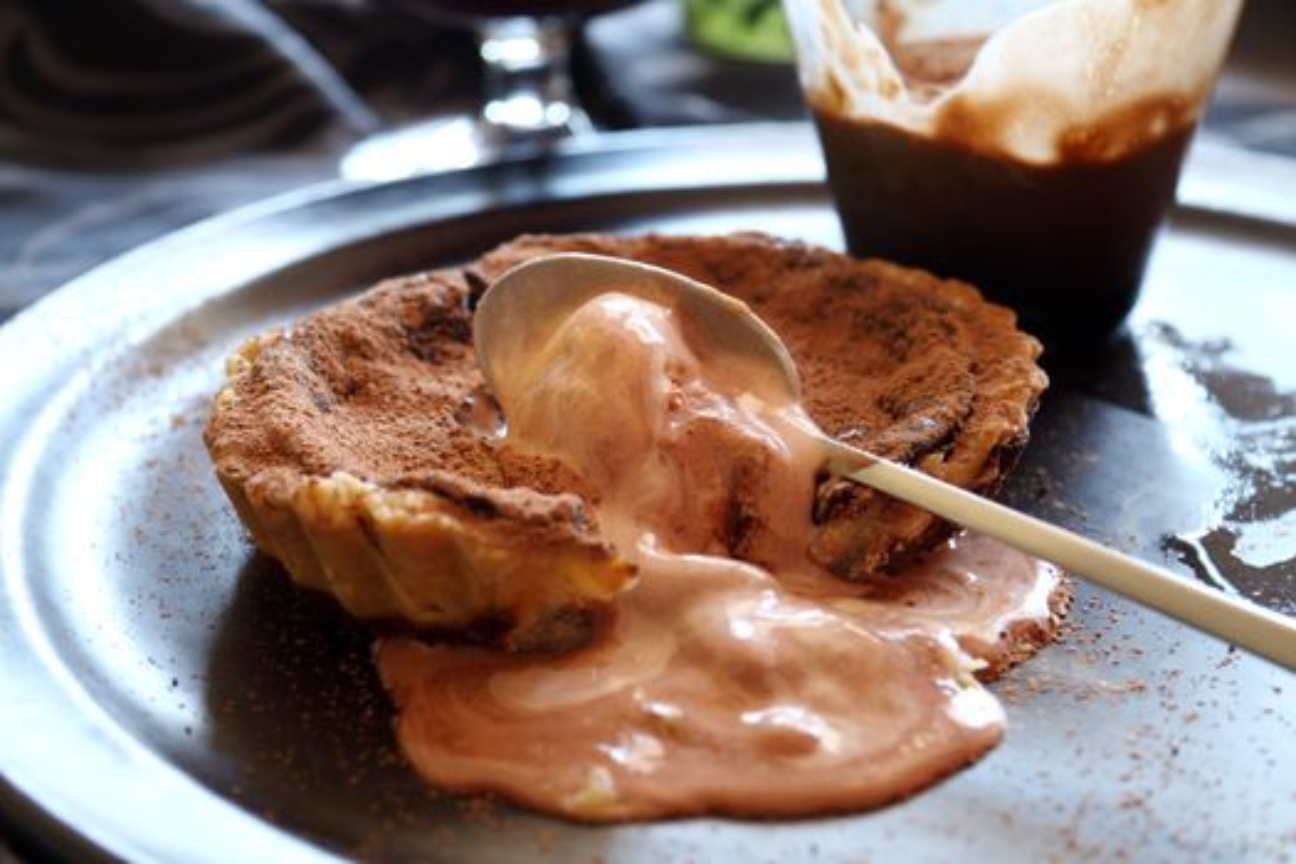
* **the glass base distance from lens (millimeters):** 581
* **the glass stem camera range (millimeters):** 579
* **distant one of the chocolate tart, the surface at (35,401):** surface at (35,401)
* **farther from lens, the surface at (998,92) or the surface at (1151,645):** surface at (998,92)
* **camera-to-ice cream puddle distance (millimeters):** 352
